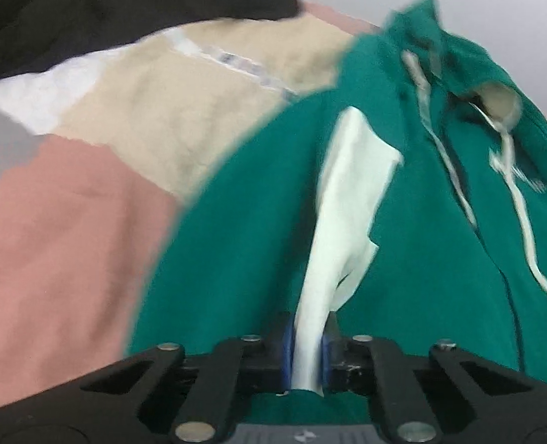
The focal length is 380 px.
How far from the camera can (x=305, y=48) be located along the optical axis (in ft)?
1.409

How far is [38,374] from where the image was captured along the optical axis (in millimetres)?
159

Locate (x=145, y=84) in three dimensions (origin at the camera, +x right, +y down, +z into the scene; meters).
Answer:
(-0.117, -0.124, 0.311)

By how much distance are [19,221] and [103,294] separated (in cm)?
8.3

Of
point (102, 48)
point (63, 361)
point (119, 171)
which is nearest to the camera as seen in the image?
point (63, 361)

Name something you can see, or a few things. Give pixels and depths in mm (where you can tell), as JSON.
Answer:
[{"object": "black padded jacket", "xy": [56, 2], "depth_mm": 288}, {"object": "green hoodie", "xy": [408, 229]}, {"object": "hood", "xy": [438, 42]}]

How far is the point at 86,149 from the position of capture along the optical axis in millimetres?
255

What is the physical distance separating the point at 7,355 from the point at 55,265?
63 mm

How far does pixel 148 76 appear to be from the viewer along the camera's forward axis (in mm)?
318

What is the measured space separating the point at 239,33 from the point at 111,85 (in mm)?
187

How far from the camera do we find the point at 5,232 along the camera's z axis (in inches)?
7.90

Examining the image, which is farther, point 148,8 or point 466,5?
point 466,5

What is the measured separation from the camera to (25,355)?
16.2 cm

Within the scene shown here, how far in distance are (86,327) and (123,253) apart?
5.2cm

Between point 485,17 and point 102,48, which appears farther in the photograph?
point 485,17

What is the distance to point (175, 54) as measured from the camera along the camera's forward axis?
35.2 centimetres

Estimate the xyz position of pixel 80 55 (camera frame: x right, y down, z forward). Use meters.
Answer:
(-0.199, -0.171, 0.320)

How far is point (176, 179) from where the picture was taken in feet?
0.869
